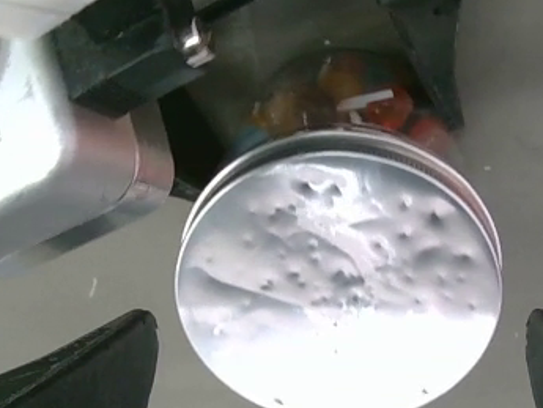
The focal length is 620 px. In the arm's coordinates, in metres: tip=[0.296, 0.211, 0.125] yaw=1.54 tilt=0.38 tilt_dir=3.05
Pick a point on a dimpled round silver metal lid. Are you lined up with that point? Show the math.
Dimpled round silver metal lid: pixel (340, 267)
Where the gripper would land: (339, 299)
Error right in the picture ≈ 0.000 m
Error up in the picture ≈ 0.009 m
Picture right, in the arm's axes = (cos(yaw), sin(yaw)) = (cos(1.54), sin(1.54)) = (0.031, 1.000)
Picture up, in the arm's axes = (-sin(yaw), cos(yaw)) = (-1.000, 0.031)
Move = error right · picture right + error up · picture up = 0.000 · (0.031, 1.000) + 0.009 · (-1.000, 0.031) = (-0.009, 0.000) m
Target = tip + move = (0.296, 0.211) + (-0.009, 0.000) = (0.287, 0.211) m
Distance to move = √((-0.009)² + 0.000²) = 0.009 m
Lined up (within 0.02 m)? 0.009 < 0.02, so yes
